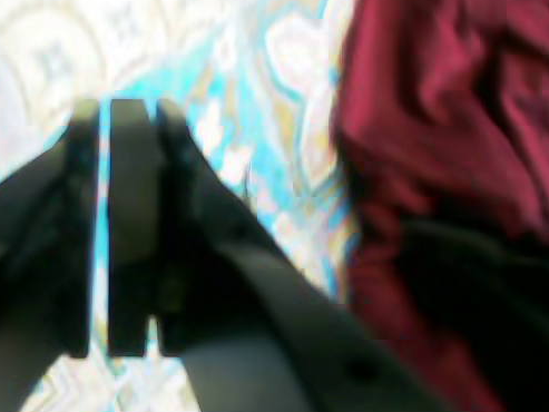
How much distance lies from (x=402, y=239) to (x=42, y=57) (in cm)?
17.5

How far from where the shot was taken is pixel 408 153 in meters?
0.276

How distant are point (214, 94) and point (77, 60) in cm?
5.5

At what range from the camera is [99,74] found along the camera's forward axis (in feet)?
0.557

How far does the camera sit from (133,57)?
0.587 feet

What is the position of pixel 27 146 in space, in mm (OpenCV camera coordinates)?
(-66, -16, 153)

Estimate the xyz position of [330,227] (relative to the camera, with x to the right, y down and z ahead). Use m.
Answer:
(0.020, 0.008, 0.257)

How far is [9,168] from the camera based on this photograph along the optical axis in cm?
14.9

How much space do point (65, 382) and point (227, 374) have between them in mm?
99

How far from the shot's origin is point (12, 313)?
0.258 ft

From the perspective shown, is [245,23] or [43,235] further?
[245,23]

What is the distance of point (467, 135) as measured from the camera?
0.292 m

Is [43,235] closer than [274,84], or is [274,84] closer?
[43,235]

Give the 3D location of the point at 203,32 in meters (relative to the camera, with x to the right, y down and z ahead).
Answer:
(-0.024, -0.058, 0.201)

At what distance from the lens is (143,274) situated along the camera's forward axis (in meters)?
0.094

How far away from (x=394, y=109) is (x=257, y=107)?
7.9cm

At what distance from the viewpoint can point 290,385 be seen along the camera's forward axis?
0.221 ft

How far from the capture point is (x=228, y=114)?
211mm

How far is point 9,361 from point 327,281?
0.185m

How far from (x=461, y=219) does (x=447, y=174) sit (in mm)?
22
